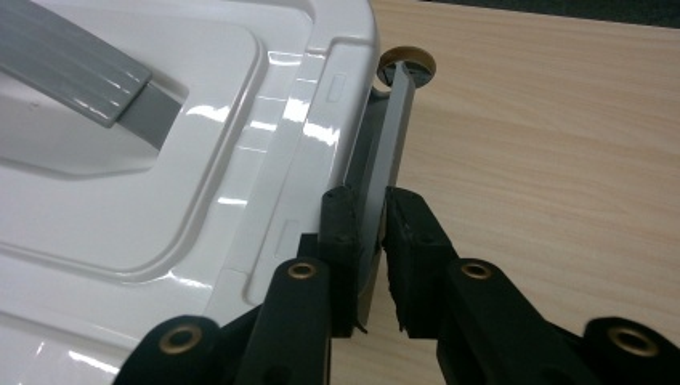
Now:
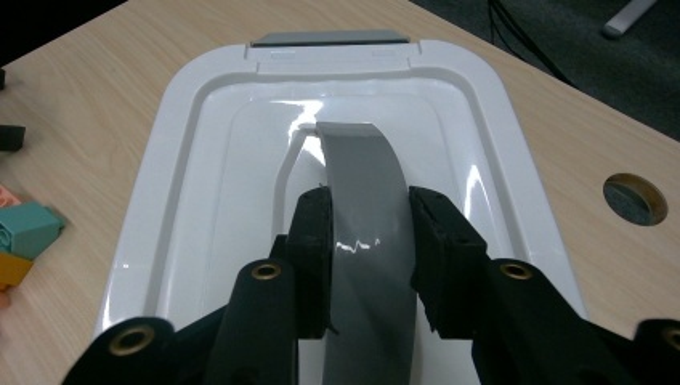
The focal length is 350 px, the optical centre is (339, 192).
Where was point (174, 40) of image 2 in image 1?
out of view
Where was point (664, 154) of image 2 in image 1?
[425, 18]
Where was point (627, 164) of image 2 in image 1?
[394, 39]
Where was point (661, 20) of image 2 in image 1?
out of view
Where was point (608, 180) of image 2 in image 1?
[383, 61]
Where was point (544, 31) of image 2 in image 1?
out of view
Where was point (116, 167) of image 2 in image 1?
out of view
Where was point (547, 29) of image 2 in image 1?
out of view
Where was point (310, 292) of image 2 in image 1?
on the gripper
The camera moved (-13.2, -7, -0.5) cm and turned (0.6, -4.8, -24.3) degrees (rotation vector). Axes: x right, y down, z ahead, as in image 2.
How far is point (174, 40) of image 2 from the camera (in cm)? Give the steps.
Match in image 1: out of view, so can't triangulate
Depth ≈ 38.0 cm
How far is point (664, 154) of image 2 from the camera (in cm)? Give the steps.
Match in image 1: (425, 18)
Lens distortion: small
With the camera's turn undone = (425, 18) rotated by (-0.6, 4.8, 24.3) degrees = (521, 75)
Disparity in x = 521 - 664 = -143 px
Pixels from centre = 521 - 339 = 182 px
Depth = (focal length × move right - pixels from centre × move ahead) / disparity = (350 × (-13.2) - 182 × (-0.5)) / (-143) = (-4620 - (-91)) / (-143) = -4529 / (-143) = 31.7 cm
